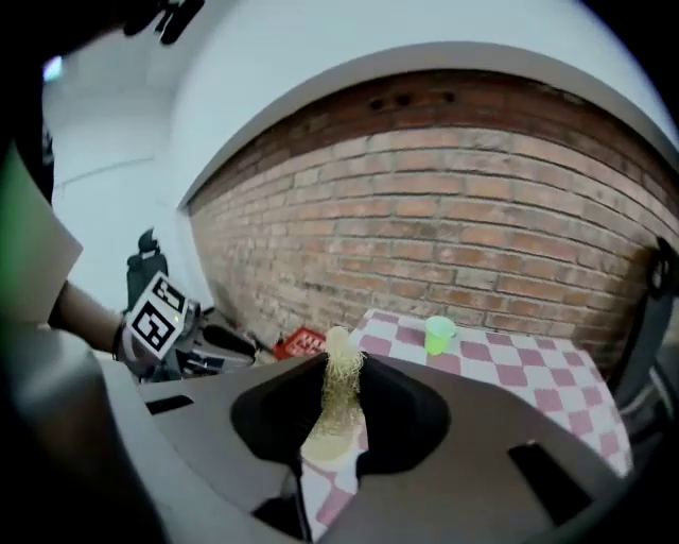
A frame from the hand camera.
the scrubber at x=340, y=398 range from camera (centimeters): 8.8
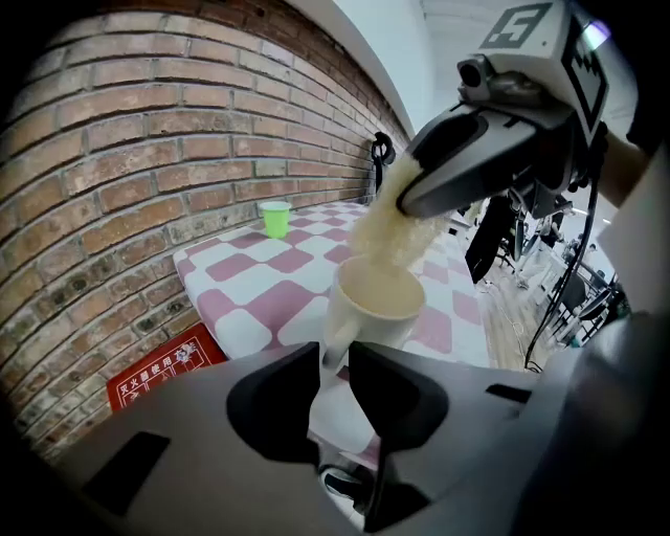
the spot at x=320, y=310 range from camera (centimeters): 22.0
